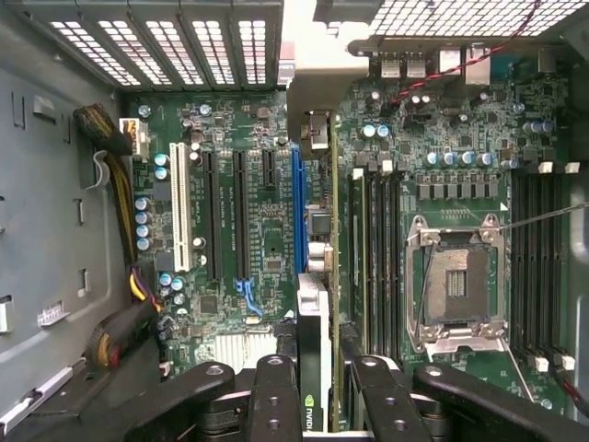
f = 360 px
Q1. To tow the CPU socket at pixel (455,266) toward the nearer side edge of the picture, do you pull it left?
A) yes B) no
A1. B) no

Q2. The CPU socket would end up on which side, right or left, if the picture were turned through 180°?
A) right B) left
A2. B) left

